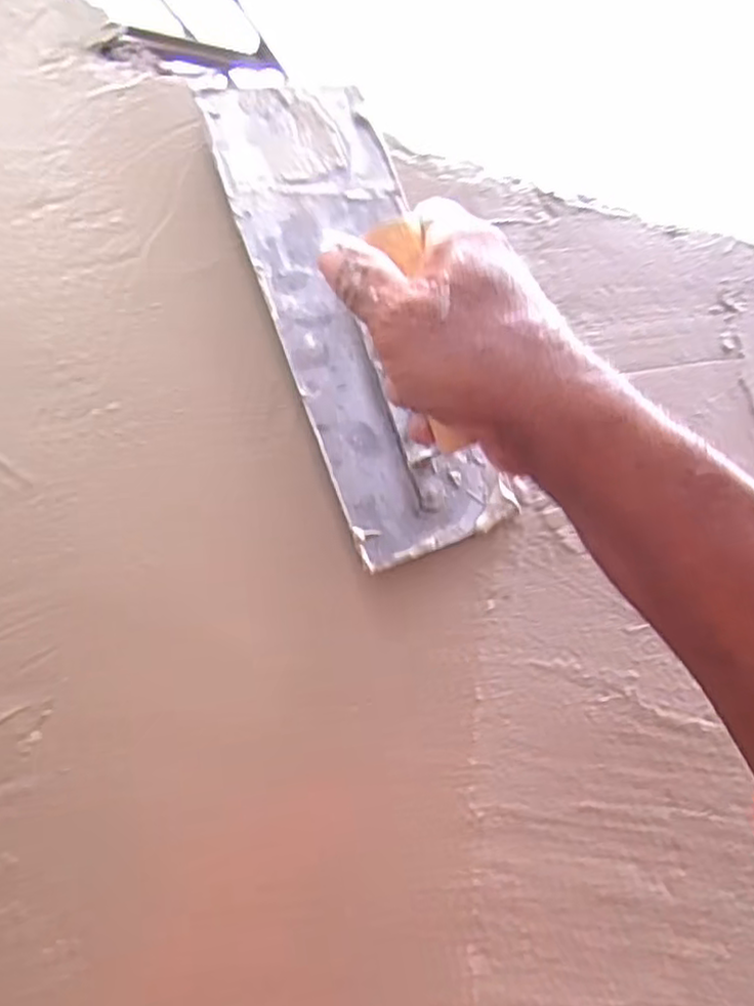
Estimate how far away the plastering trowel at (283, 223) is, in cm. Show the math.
Edge pixels: (273, 89), (446, 547)
Physical span ≈ 23.0 cm
Apparent span = √((446 - 273)² + (547 - 89)²) = 490 px
Focal length ≈ 730 px
Distance from the camera = focal length × physical span / apparent span = 730 × 23.0 / 490 = 34.3 cm
